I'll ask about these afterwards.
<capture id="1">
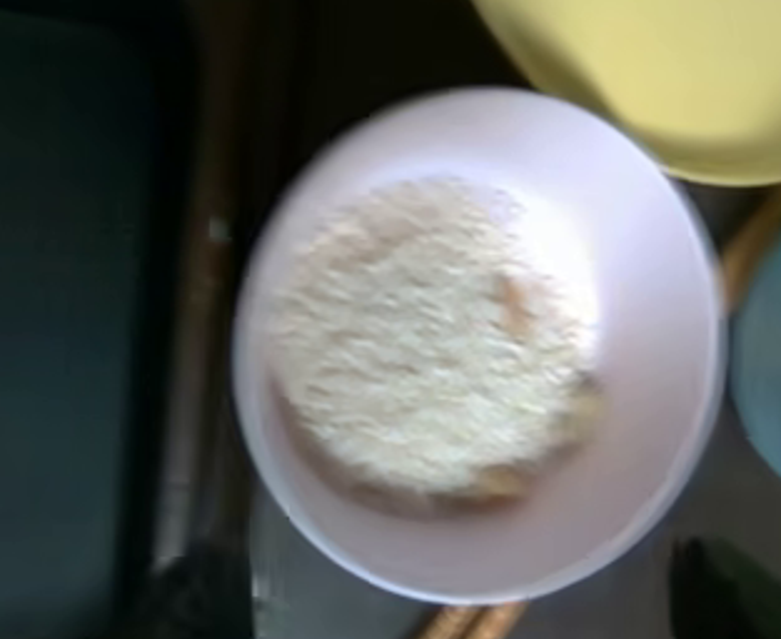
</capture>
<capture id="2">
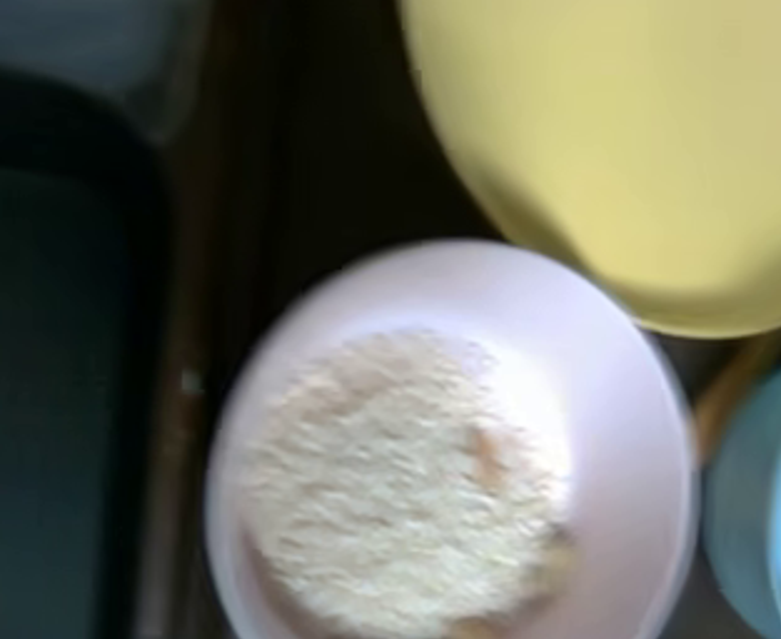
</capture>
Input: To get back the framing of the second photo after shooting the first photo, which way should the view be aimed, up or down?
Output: Up
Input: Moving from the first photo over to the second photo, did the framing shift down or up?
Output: Up
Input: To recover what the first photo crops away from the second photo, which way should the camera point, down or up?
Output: Up
